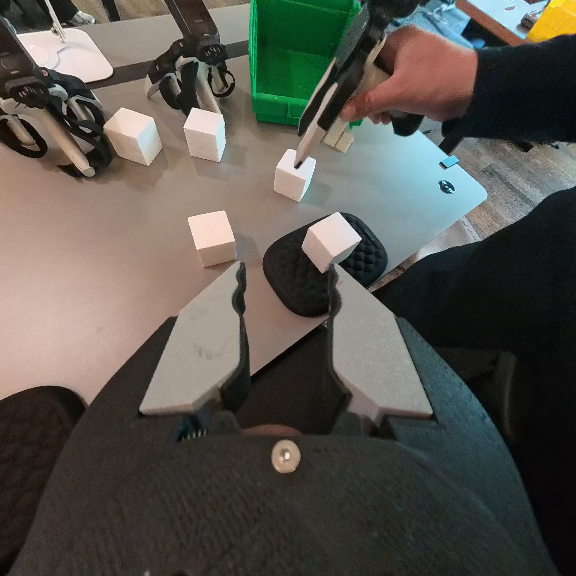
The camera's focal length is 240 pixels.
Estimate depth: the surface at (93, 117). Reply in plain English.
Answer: Close to 35.2 centimetres.
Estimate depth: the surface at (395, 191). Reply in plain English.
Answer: Depth: 44.7 centimetres.
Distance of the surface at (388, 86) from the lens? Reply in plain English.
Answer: Somewhere near 24.9 centimetres.
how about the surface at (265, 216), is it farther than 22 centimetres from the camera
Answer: Yes.
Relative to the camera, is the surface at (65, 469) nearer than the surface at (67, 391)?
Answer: Yes.
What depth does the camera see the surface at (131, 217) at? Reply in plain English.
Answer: It's about 34.6 centimetres away.
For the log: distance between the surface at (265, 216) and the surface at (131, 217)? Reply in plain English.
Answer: Looks like 19.3 centimetres.
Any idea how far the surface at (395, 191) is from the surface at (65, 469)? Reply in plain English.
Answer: approx 51.4 centimetres
